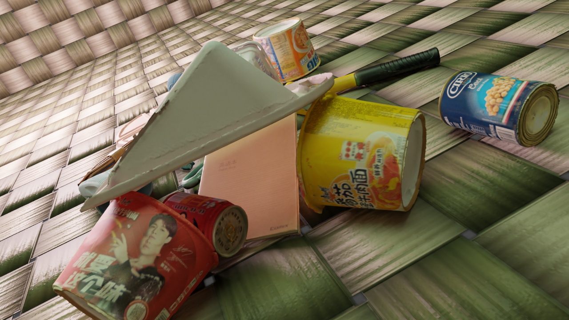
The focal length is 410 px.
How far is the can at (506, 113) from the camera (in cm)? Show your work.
Opposite edges: (438, 99), (556, 117)
Actual size ≈ 14.5 cm
Apparent size = √((556 - 438)² + (117 - 99)²) = 119 px
Distance from the camera = focal length × actual size / apparent size = 410 × 14.5 / 119 = 50.0 cm
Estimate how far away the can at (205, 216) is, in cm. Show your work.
Opposite edges: (174, 193), (237, 252)
Actual size ≈ 10.3 cm
Apparent size = √((237 - 174)² + (252 - 193)²) = 86 px
Distance from the camera = focal length × actual size / apparent size = 410 × 10.3 / 86 = 49.1 cm
